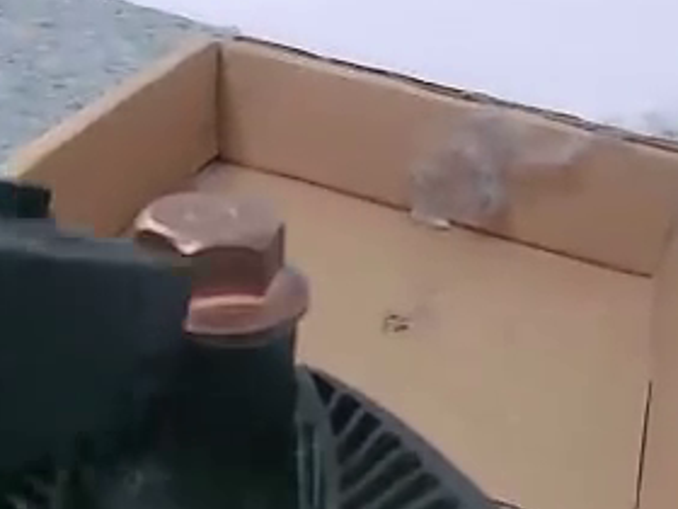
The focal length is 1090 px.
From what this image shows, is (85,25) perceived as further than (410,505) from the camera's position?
Yes

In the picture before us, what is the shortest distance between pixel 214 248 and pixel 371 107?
24.2cm

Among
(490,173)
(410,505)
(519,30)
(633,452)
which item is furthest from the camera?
(519,30)

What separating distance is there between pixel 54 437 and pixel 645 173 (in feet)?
0.86

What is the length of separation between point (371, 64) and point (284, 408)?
38.3 cm

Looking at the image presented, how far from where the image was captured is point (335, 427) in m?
0.12

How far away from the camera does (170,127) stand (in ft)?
1.14

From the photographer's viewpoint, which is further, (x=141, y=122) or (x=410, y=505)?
(x=141, y=122)

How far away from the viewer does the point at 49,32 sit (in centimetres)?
46.3

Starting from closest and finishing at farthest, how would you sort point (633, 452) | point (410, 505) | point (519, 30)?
1. point (410, 505)
2. point (633, 452)
3. point (519, 30)

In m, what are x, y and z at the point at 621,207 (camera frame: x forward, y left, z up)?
(0.346, -0.088, 0.015)

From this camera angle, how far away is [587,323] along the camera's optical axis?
1.097 feet

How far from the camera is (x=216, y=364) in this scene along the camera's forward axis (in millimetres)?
119

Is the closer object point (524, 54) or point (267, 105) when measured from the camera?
point (267, 105)

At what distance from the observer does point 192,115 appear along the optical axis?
1.187 ft

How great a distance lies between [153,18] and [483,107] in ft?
0.70

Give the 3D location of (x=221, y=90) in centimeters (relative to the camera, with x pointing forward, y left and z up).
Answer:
(36.8, 4.0, 5.6)

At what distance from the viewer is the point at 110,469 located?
4.63 inches

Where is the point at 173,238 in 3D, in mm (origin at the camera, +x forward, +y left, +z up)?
(120, 18, 2)

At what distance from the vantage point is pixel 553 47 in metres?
0.46

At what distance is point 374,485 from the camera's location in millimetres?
107

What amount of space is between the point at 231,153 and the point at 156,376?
273mm

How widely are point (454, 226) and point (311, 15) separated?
0.16 m
